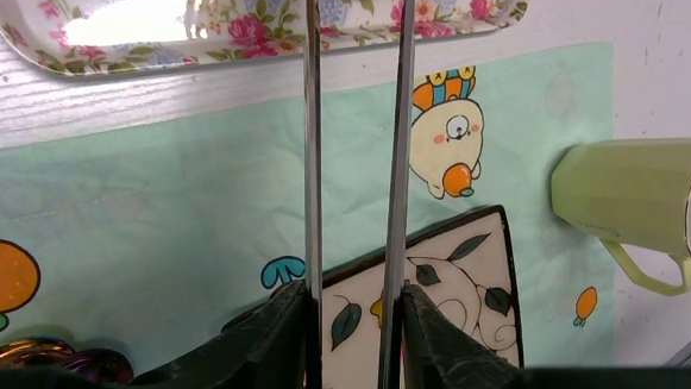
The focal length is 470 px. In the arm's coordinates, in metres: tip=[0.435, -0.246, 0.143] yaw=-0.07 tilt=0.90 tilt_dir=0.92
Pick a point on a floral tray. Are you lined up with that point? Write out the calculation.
Floral tray: at (80, 11)
Where the gripper would land if it went straight down: (233, 240)
Error right in the image ≈ -0.061 m
Error up in the image ≈ 0.103 m
Image right, in the arm's axes = (cos(yaw), sin(yaw)) = (cos(-0.07), sin(-0.07)) = (0.998, -0.070)
Image up, in the arm's axes = (-sin(yaw), cos(yaw)) = (0.070, 0.998)
Move = error right · image right + error up · image up = -0.061 · (0.998, -0.070) + 0.103 · (0.070, 0.998) = (-0.054, 0.107) m
Target = tip + move = (0.435, -0.246) + (-0.054, 0.107) = (0.381, -0.139) m
Length of the move = √((-0.054)² + 0.107²) = 0.120 m
Lined up (within 0.02 m)? 0.120 ≥ 0.02, so no
